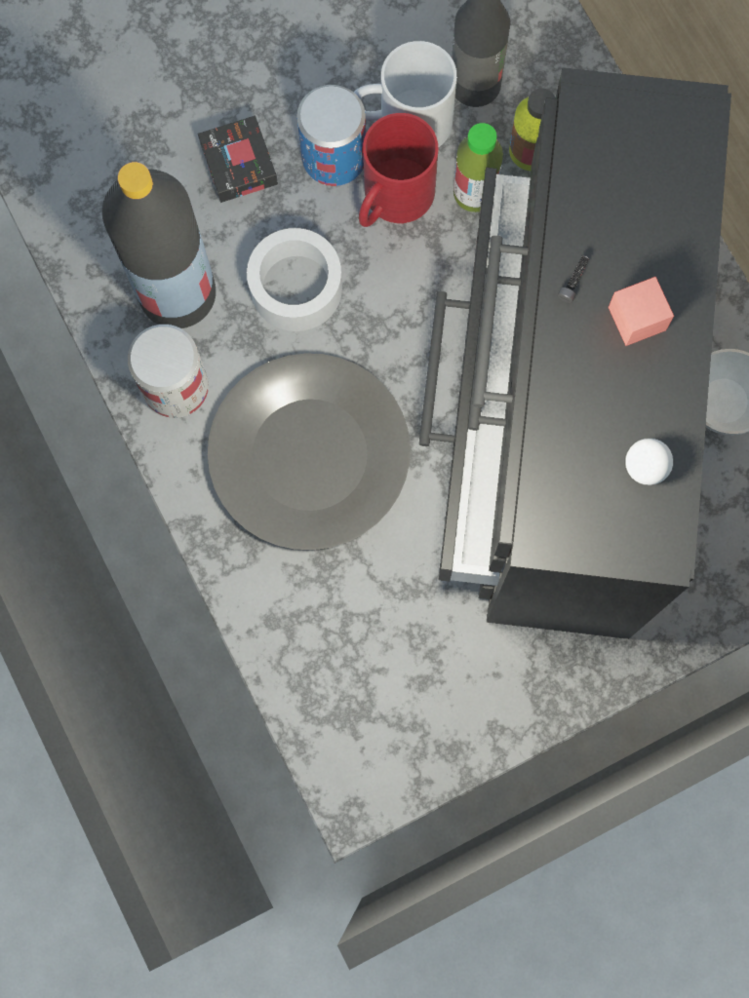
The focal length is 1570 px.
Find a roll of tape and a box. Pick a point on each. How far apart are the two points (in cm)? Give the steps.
Roll of tape: pixel (283, 249), depth ≈ 175.8 cm
Box: pixel (238, 159), depth ≈ 177.9 cm
Gap in the image plane ≈ 11.8 cm
Depth gap = 177.9 - 175.8 = 2.1 cm
Total distance = √(gap in the image plane² + depth gap²) = √(11.8² + 2.1²) = 12.0 cm
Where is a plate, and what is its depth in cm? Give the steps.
Location: (308, 451)
Opposite edges: (208, 451), (410, 451)
Apparent size = 410 - 208 = 202 px
Physical size ≈ 22.0 cm
Depth = focal length · physical size / apparent size = 1570 · 22.0 / 202 = 171.0 cm
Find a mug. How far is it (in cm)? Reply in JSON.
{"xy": [417, 86], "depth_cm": 181.5}
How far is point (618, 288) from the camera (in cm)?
140.8
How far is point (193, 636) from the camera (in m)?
2.427
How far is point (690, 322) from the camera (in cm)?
140.0
